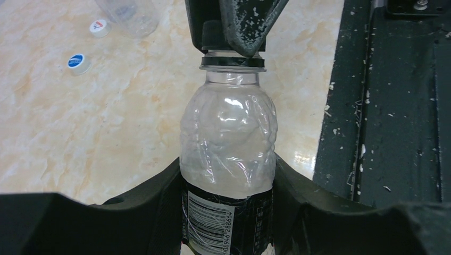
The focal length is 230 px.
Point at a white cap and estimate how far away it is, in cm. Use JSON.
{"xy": [100, 27], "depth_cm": 37.7}
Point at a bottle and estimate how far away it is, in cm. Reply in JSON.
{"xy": [229, 121], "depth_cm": 9.9}
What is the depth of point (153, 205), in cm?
7.2
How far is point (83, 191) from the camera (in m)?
0.260
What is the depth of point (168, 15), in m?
0.379
